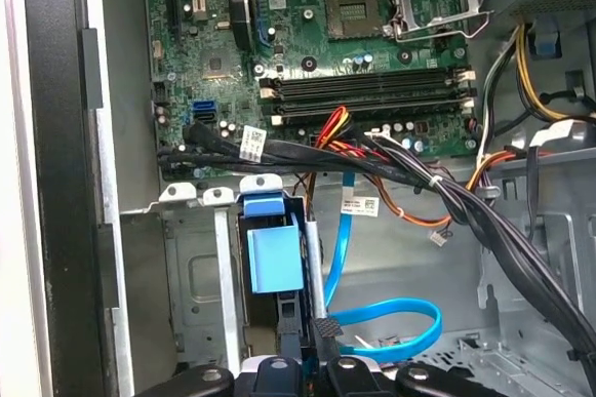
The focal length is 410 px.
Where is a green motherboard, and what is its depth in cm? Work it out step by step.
Pixel: (319, 53)
Edge pixels: (151, 44), (465, 44)
Span in pixels = 465 - 151 = 314 px
Physical span ≈ 24.0 cm
Depth = focal length * physical span / span in pixels = 410 * 24.0 / 314 = 31.3 cm
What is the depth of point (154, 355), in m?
0.25
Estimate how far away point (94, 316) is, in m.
0.15
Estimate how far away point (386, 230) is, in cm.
32.4
